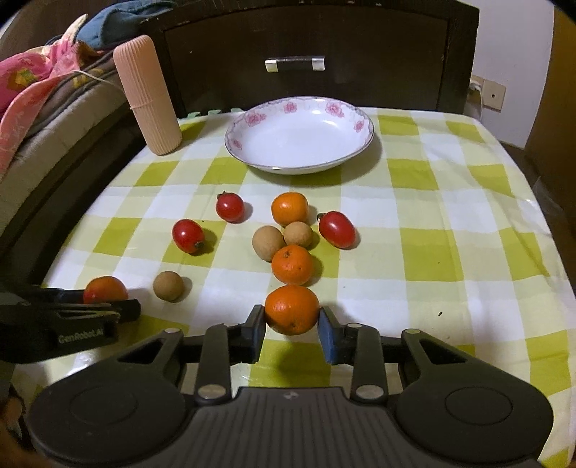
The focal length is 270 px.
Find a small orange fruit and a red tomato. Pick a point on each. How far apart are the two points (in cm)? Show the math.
Small orange fruit: at (291, 307), depth ≈ 13.6 cm
Red tomato: at (334, 226), depth ≈ 22.4 cm
Gap in the image plane ≈ 6.2 cm
Depth gap = 22.4 − 13.6 = 8.8 cm
Straight-line distance = √(gap in the image plane² + depth gap²) = √(6.2² + 8.8²) = 10.8 cm
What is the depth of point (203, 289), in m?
0.222
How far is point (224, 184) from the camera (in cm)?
30.6
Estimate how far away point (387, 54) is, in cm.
30.0
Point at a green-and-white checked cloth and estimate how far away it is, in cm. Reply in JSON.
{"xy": [457, 257], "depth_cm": 21.1}
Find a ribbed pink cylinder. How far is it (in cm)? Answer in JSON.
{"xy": [136, 62], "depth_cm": 23.8}
